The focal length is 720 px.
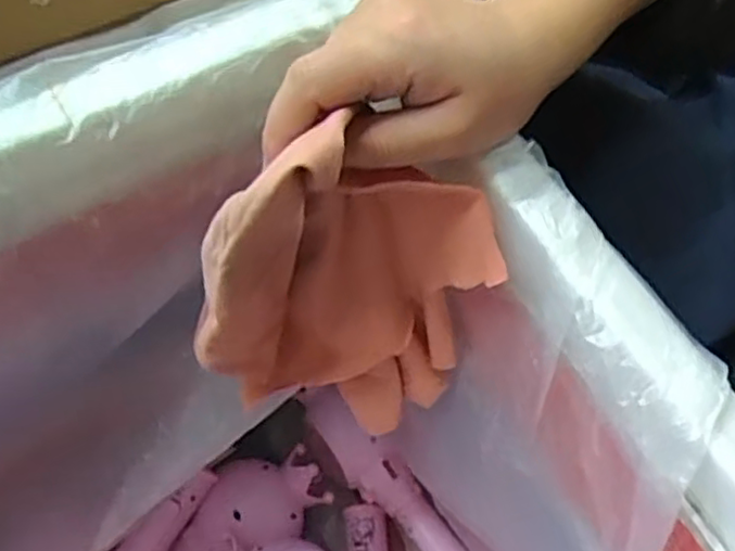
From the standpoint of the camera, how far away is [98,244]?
333mm

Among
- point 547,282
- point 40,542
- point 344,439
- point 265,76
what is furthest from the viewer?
point 344,439

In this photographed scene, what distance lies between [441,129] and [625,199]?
113 millimetres

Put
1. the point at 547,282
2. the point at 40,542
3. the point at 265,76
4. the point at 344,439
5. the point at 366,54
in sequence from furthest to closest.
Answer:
1. the point at 344,439
2. the point at 40,542
3. the point at 265,76
4. the point at 547,282
5. the point at 366,54

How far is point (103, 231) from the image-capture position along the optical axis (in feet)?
1.08

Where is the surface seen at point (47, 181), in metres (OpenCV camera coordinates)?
(-0.135, -0.040, 0.299)

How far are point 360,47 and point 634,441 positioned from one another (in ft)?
0.56

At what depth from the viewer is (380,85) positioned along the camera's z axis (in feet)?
0.83

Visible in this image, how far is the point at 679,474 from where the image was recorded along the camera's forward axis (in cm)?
24.6

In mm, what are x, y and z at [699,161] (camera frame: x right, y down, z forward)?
(170, -59, 371)

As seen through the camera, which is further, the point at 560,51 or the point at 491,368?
the point at 491,368

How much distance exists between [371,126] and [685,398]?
14.6 centimetres

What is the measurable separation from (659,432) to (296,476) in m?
0.38

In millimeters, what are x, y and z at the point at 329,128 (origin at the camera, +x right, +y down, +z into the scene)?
(-13, -51, 246)

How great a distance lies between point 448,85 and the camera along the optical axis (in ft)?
0.85

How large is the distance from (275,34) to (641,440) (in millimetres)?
234

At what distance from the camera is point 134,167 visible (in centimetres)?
31.7

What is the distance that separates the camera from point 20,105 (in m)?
0.29

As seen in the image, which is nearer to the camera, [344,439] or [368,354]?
[368,354]

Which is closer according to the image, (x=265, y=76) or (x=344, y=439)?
(x=265, y=76)

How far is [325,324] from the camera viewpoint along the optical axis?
0.34 meters

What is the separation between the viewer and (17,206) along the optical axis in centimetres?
30.1

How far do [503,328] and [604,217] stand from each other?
68 millimetres
